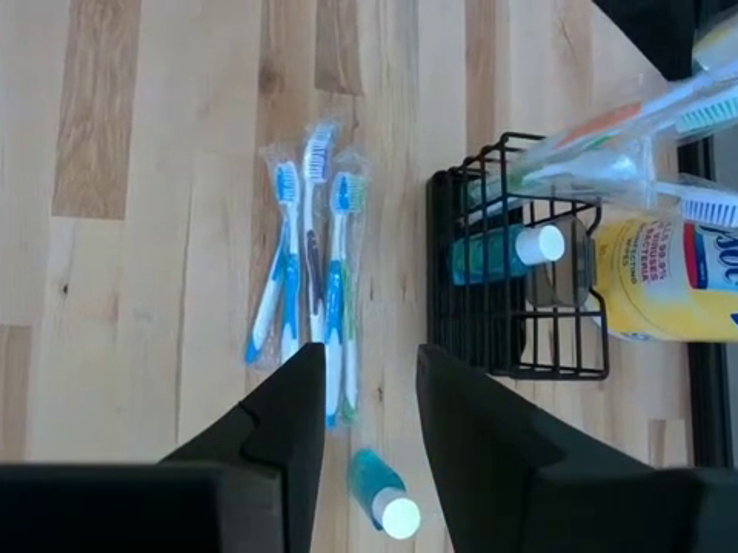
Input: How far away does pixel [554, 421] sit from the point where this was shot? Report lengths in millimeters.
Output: That's 72 mm.
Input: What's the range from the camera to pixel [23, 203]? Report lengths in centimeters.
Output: That's 30.7 cm.
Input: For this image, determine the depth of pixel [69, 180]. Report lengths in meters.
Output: The camera is 0.318 m from pixel [69, 180].
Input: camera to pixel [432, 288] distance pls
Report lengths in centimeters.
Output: 39.2 cm or so.
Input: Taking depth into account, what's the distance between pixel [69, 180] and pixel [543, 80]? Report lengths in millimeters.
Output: Estimated: 400 mm.
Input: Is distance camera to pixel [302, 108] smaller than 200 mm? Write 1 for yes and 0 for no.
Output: 0
